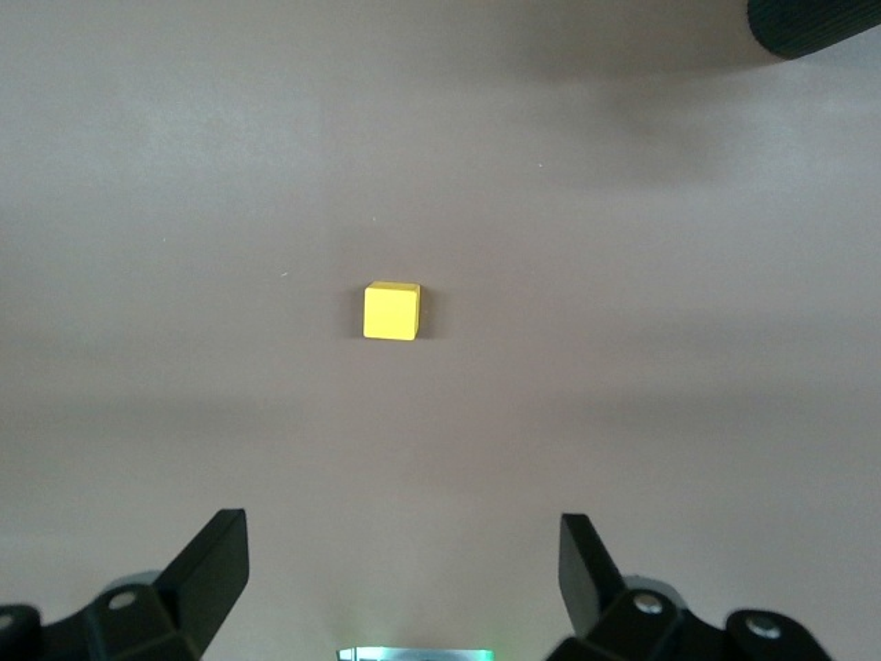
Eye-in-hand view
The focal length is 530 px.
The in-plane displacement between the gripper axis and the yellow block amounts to 4 centimeters to the left and 5 centimeters up.
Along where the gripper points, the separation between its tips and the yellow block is 35 centimeters.
